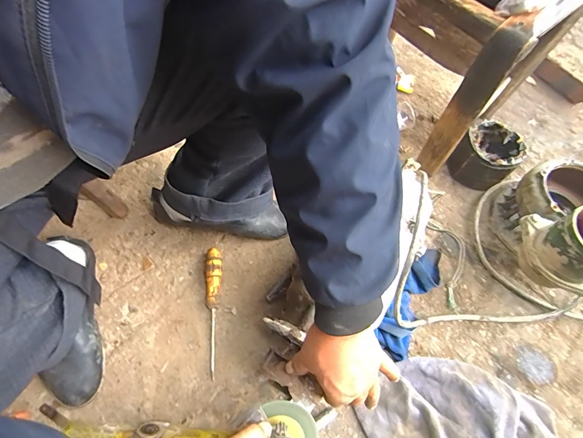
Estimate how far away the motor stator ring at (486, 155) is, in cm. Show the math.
Opposite edges: (507, 126), (464, 186)
Actual size across the view ≈ 16.2 cm
Apparent size = √((507 − 464)² + (186 − 126)²) = 74 px
Focal length ≈ 330 px
Distance = focal length × actual size / apparent size = 330 × 16.2 / 74 = 72.2 cm
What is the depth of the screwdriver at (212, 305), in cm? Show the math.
Opposite edges: (213, 247), (212, 381)
Actual size across the view ≈ 23.2 cm
Apparent size = √((213 − 212)² + (381 − 247)²) = 134 px
Distance = focal length × actual size / apparent size = 330 × 23.2 / 134 = 57.1 cm
